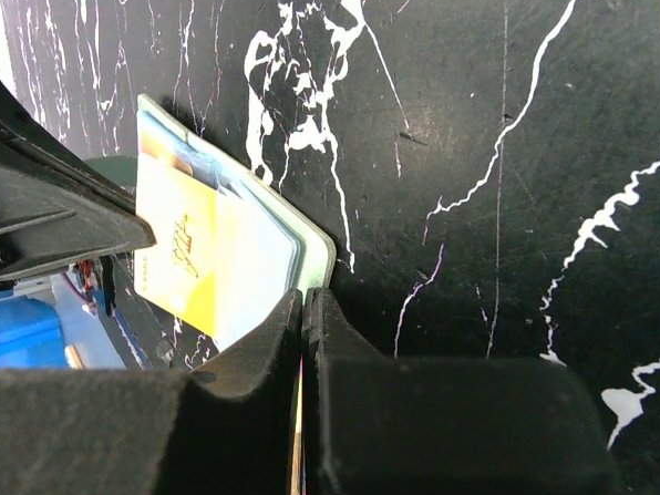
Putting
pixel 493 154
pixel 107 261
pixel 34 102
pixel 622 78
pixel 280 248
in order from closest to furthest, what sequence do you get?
pixel 622 78 < pixel 493 154 < pixel 280 248 < pixel 107 261 < pixel 34 102

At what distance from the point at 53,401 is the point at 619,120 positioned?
0.307 ft

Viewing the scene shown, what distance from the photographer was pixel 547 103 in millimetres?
87

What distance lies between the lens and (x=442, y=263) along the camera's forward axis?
0.379ft

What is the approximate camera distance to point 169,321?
0.972ft

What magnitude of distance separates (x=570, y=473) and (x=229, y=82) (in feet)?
0.58

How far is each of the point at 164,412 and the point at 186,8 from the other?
20.1 centimetres

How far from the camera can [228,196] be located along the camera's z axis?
180 mm

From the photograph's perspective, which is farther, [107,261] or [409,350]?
[107,261]

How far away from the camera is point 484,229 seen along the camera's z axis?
104 millimetres

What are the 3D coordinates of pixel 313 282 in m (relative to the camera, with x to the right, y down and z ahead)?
(-0.006, 0.013, 0.155)

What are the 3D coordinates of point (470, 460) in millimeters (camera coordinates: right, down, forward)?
(10, 15, 30)

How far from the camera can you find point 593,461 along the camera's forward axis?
0.098 ft

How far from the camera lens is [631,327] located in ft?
0.28

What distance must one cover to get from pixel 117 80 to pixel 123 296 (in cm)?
19.6

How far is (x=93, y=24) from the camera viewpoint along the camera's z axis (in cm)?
28.4

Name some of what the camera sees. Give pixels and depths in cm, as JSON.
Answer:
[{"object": "holder", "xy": [327, 247], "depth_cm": 14.5}]

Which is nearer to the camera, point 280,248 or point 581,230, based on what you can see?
point 581,230
